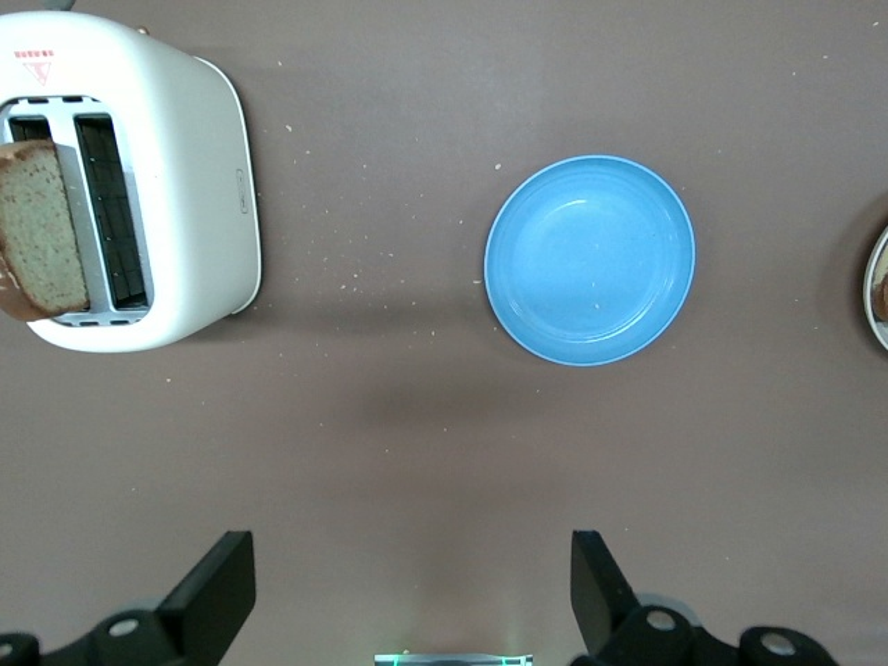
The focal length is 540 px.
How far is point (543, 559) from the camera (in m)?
0.62
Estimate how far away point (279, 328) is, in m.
0.55
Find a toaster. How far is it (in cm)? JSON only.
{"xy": [143, 118], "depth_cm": 34.4}
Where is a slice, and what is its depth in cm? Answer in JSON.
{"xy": [42, 269], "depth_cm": 33.2}
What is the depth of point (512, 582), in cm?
62.9
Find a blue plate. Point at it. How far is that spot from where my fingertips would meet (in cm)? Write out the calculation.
Where the fingertips would meet: at (415, 542), depth ≈ 16.4 cm
Blue plate: at (590, 243), depth ≈ 51.7 cm
Ahead = object depth - fingertip depth = 51.7 - 16.4 = 35.3 cm
Right of the fingertips ≈ 14.6 cm
Down from the fingertips ≈ -15.4 cm
Distance = √(ahead² + right² + down²) = √(35.3² + 14.6² + (-15.4)²) = 41.2 cm
